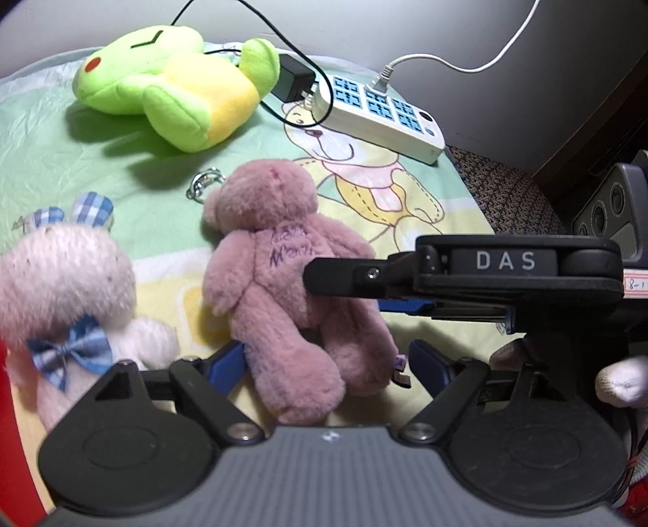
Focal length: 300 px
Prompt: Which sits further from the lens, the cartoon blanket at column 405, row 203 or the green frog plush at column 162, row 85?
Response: the cartoon blanket

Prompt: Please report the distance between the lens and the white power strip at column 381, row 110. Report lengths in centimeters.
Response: 31.6 centimeters

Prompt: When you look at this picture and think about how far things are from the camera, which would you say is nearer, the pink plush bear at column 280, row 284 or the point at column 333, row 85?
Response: the pink plush bear at column 280, row 284

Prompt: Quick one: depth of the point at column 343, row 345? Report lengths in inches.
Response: 5.9 inches

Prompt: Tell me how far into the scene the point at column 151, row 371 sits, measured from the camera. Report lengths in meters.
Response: 0.088 meters

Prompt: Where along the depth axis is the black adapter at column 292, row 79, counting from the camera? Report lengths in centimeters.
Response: 28.9 centimeters

